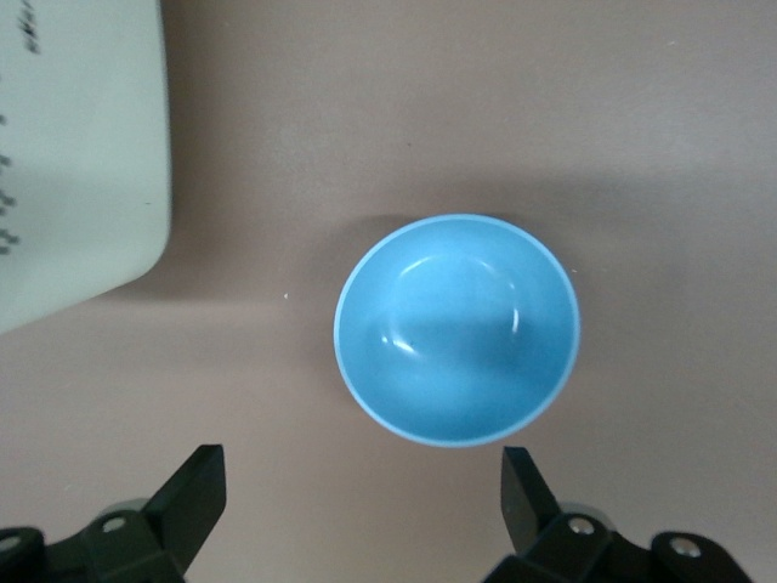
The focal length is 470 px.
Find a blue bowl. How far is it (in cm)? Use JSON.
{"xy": [457, 316], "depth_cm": 29.0}
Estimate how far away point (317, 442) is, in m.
0.328
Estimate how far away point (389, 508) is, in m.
0.341
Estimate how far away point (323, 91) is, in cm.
27.2
